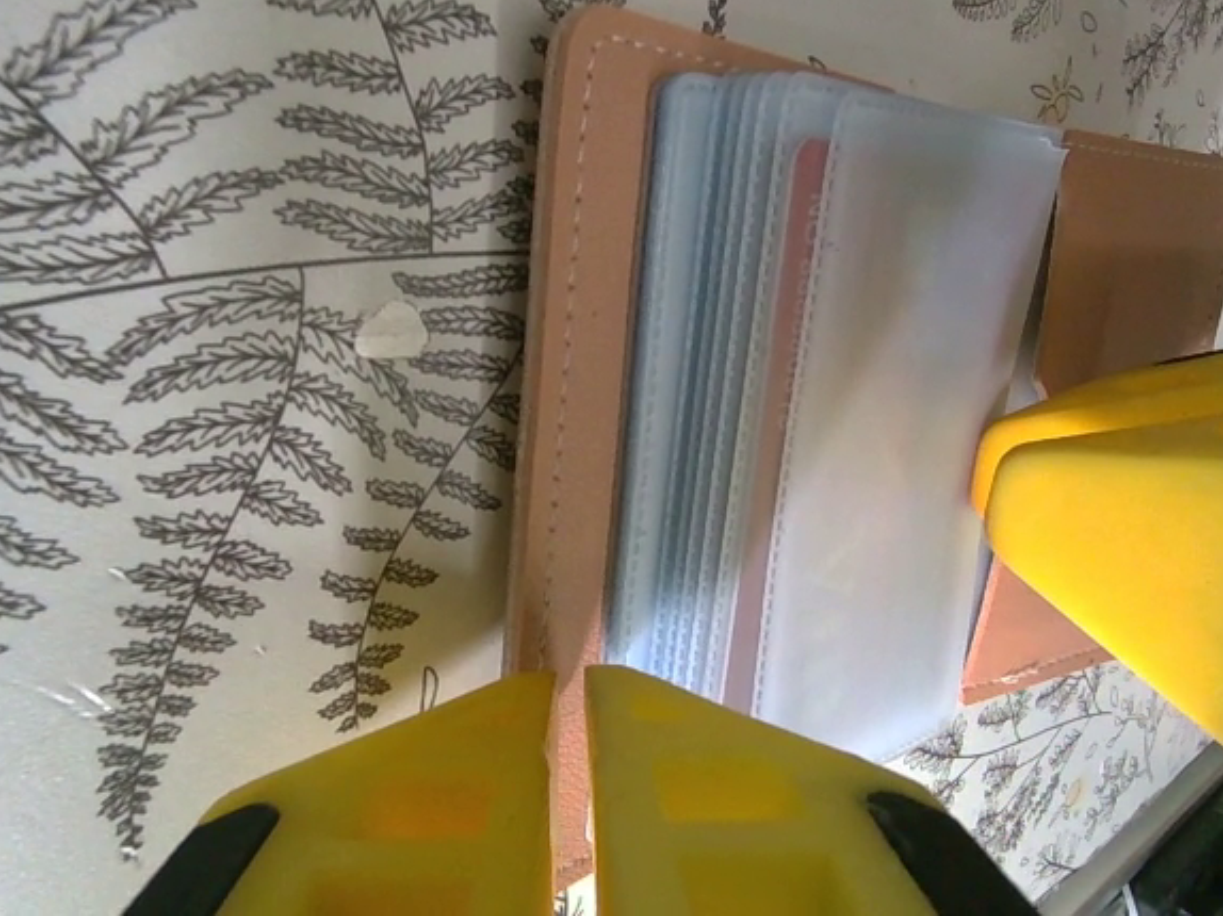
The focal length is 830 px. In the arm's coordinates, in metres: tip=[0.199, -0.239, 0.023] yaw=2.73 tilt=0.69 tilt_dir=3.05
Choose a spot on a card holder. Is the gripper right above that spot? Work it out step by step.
Card holder: at (561, 320)
Spot straight below the gripper: (520, 670)
Error right in the image ~ 0.001 m
Error up in the image ~ 0.044 m
Image right, in the arm's axes = (cos(yaw), sin(yaw)) = (cos(2.73), sin(2.73)) = (-0.916, 0.400)
Image up, in the arm's axes = (-sin(yaw), cos(yaw)) = (-0.400, -0.916)
Move = error right * image right + error up * image up = 0.001 * (-0.916, 0.400) + 0.044 * (-0.400, -0.916) = (-0.019, -0.040) m
New position = tip + move = (0.199, -0.239) + (-0.019, -0.040) = (0.180, -0.279) m
Length of the move = sqrt((-0.019)**2 + (-0.040)**2) = 0.044 m
Lined up (within 0.02 m)? 0.044 >= 0.02, so no
